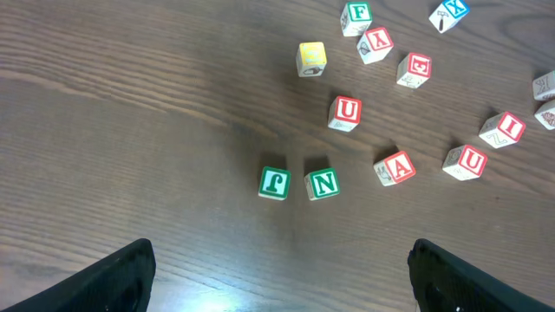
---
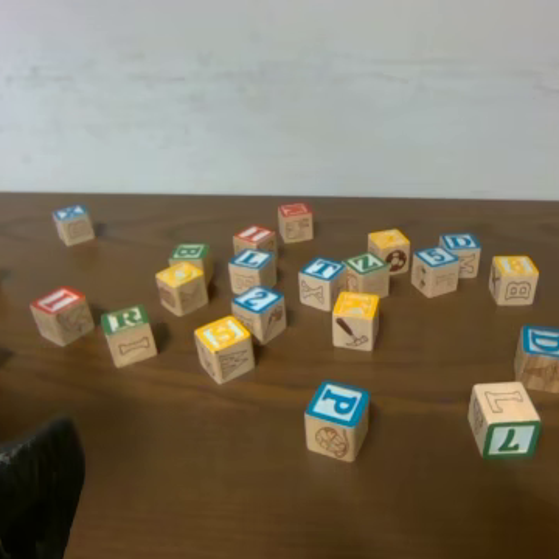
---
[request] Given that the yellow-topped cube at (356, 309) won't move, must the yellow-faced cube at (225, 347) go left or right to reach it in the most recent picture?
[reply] right
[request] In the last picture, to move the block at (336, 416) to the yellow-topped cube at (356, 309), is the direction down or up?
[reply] up
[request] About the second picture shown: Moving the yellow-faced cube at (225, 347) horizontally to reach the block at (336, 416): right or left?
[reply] right
